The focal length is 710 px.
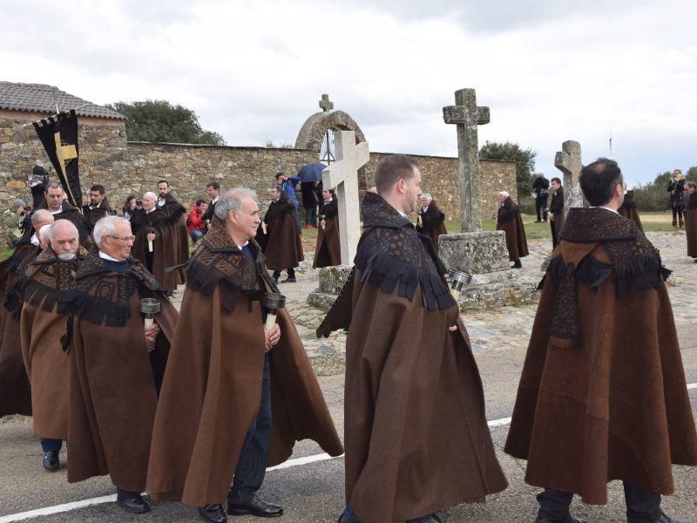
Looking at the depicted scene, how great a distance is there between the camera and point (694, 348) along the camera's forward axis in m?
8.36

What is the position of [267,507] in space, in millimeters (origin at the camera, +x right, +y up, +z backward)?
(-464, -1415, -4081)

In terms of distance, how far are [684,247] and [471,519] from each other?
56.3 feet

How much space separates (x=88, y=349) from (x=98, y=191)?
739cm

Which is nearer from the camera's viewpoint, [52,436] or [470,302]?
[52,436]

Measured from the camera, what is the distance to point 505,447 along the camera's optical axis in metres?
4.12

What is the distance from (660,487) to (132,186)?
18.8 m

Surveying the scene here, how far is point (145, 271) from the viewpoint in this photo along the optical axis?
4634 millimetres

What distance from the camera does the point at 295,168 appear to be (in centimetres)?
2383

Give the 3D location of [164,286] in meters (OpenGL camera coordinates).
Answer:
(-3.05, -0.41, -11.71)

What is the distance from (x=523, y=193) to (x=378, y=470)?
42.9m

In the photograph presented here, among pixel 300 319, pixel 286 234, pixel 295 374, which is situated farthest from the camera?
pixel 286 234

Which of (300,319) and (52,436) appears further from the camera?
(300,319)

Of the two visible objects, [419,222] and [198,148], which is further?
[198,148]

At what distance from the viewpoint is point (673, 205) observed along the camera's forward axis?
885 inches

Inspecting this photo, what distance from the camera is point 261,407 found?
4.12m

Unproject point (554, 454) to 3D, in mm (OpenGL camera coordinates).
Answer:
(1061, -994, -3672)

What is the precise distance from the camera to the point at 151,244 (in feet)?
39.1

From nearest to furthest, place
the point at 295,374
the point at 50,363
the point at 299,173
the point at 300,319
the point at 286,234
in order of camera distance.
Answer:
the point at 295,374, the point at 50,363, the point at 300,319, the point at 286,234, the point at 299,173

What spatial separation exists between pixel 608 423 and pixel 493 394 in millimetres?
3020

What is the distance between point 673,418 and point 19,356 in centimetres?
494

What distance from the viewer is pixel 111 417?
4238 millimetres

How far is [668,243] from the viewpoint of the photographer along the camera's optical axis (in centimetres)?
1965
